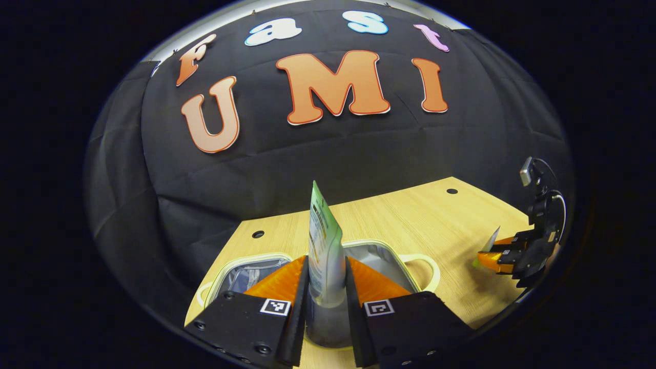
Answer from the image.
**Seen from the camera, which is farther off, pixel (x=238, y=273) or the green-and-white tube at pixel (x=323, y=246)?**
pixel (x=238, y=273)

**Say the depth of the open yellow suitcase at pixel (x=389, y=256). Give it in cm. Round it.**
roughly 34 centimetres

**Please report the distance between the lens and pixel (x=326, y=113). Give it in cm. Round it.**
roughly 52 centimetres

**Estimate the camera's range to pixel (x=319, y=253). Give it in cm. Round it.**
roughly 10 centimetres

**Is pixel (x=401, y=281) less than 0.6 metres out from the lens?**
yep

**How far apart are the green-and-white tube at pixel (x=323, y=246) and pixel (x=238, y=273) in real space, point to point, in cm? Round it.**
roughly 43 centimetres

